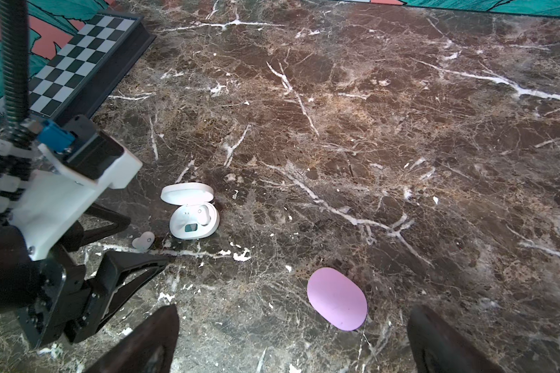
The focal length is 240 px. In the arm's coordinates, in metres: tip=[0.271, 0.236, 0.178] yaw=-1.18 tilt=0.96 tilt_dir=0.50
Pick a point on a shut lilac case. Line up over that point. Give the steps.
Shut lilac case: at (336, 299)
Where the gripper would land: (314, 316)
Offset right in the picture ≈ 0.023 m
Offset up in the picture ≈ 0.014 m
Picture right, in the arm's axes = (cos(yaw), sin(yaw)) = (cos(-1.18), sin(-1.18)) = (0.381, -0.925)
Picture up, in the arm's axes = (-sin(yaw), cos(yaw)) = (0.925, 0.381)
Move = offset right × picture right + offset up × picture up = 0.023 × (0.381, -0.925) + 0.014 × (0.925, 0.381) = (0.022, -0.016) m
Target = tip + move = (0.271, 0.236) + (0.022, -0.016) = (0.293, 0.220) m
Distance to move = √(0.022² + (-0.016)²) = 0.027 m
Already lined up (within 0.02 m)? 0.027 ≥ 0.02, so no
